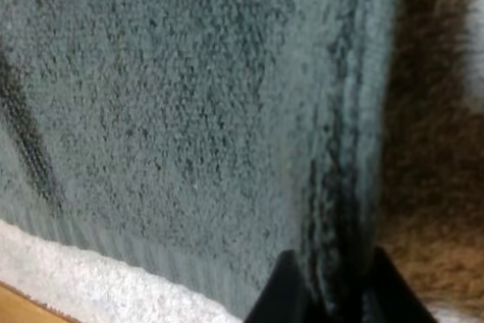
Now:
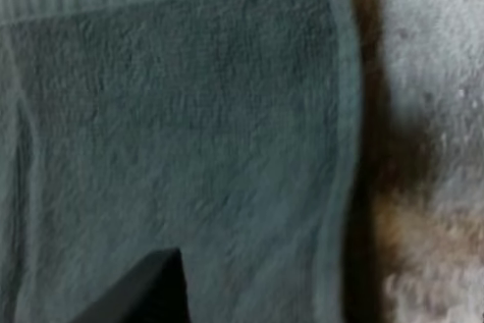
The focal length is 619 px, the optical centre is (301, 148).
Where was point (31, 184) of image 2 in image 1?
out of view
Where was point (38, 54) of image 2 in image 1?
out of view
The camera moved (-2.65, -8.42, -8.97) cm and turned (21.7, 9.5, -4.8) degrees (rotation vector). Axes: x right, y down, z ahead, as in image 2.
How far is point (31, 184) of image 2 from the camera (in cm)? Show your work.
Match in image 1: out of view, so can't triangulate
Estimated depth ≈ 26.4 cm
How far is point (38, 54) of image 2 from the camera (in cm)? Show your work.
Match in image 1: out of view, so can't triangulate
Estimated depth ≈ 25.6 cm
